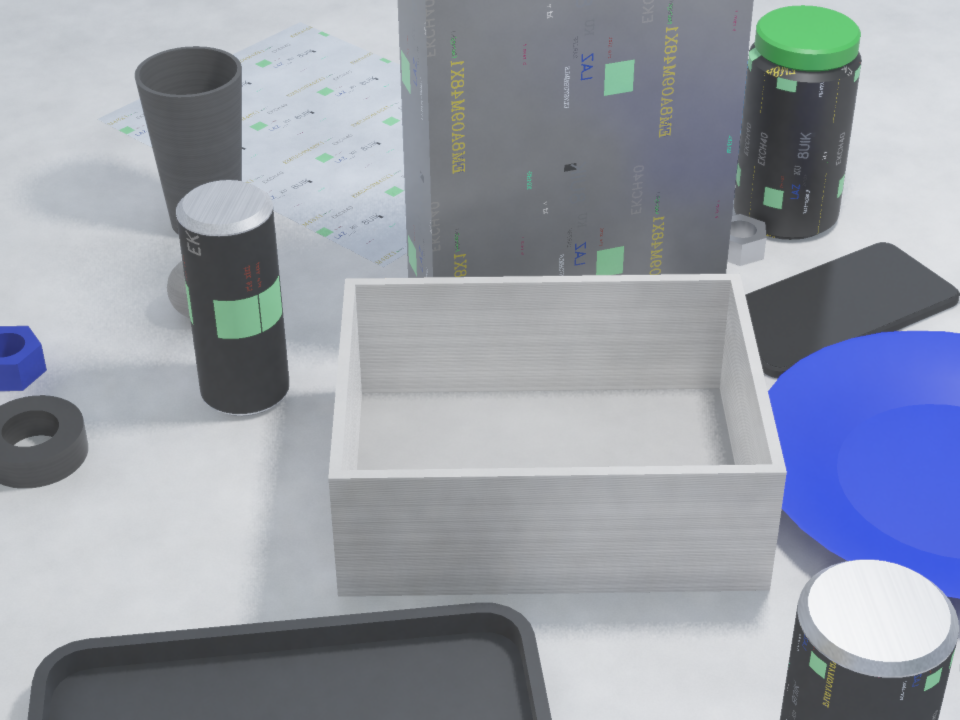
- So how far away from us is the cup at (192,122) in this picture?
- The depth is 108.1 centimetres.
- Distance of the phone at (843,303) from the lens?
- About 107.1 centimetres from the camera.
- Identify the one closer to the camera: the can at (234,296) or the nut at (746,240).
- I'd say the can.
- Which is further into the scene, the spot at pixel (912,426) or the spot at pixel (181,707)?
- The spot at pixel (912,426) is more distant.
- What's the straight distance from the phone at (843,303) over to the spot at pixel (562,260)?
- Somewhere around 18.6 centimetres.
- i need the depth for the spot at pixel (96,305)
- The spot at pixel (96,305) sits about 108.8 centimetres away.
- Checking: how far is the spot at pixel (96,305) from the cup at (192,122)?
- They're about 13.2 centimetres apart.
